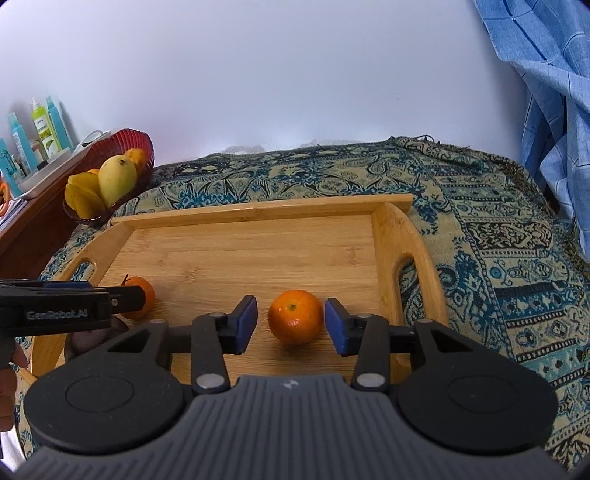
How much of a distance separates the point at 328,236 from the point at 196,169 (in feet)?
1.122

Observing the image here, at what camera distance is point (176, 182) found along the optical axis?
0.378 m

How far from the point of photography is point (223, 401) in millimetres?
49

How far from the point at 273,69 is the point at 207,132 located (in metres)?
0.210

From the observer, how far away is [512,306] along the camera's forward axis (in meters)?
0.167

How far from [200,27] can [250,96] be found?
0.195 meters

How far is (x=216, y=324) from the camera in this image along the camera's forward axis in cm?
9.5

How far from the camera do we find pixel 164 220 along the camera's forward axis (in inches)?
12.36

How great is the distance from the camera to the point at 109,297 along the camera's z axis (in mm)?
144

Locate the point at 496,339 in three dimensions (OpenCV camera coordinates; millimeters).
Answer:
(150, 76, 151)

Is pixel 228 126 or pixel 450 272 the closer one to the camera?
pixel 450 272

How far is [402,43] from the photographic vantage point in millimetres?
389

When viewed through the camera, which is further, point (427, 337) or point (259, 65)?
point (259, 65)

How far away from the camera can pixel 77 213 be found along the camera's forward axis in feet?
1.247

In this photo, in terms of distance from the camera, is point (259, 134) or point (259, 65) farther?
point (259, 134)

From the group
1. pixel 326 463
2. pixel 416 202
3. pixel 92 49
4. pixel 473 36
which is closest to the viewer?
pixel 326 463

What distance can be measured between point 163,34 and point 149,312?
0.569m

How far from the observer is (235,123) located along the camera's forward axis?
555 mm

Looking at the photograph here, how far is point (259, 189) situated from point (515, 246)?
1.026ft

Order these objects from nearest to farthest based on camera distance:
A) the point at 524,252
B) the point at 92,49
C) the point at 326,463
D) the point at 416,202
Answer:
the point at 326,463, the point at 524,252, the point at 416,202, the point at 92,49

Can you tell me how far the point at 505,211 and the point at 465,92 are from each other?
0.314 m

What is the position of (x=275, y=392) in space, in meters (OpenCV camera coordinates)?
(-0.004, 0.034, 0.054)

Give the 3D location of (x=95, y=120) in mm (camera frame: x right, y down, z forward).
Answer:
(-561, -329, 583)
